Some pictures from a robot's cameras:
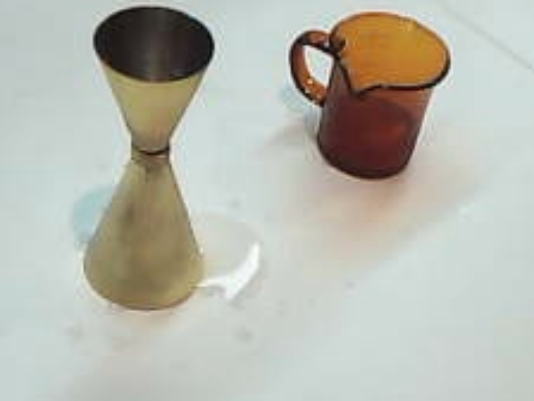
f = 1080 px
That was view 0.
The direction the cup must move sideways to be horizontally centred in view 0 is left.
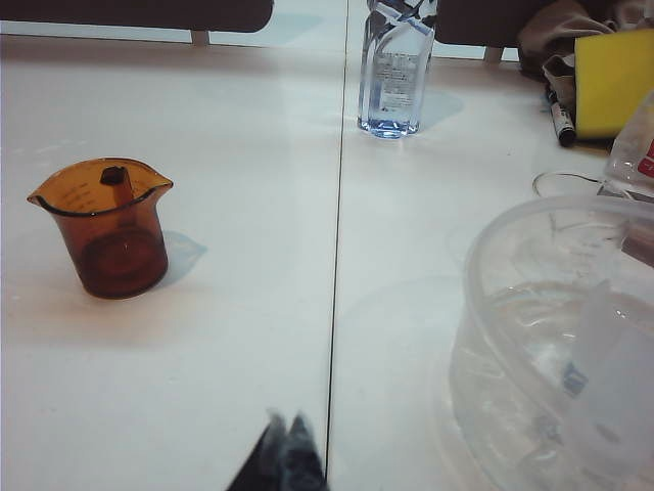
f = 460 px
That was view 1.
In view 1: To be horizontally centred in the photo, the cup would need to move right.
